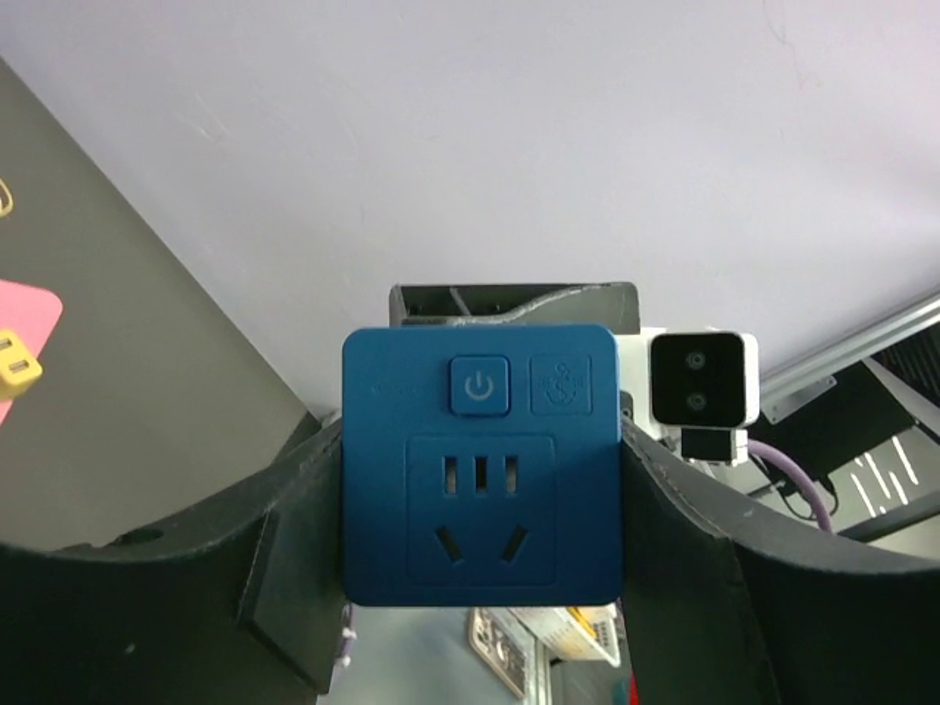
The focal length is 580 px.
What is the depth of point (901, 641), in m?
0.046
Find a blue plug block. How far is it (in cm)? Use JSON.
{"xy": [481, 429], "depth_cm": 11.9}
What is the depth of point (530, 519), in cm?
11.6
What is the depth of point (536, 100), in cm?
68.3
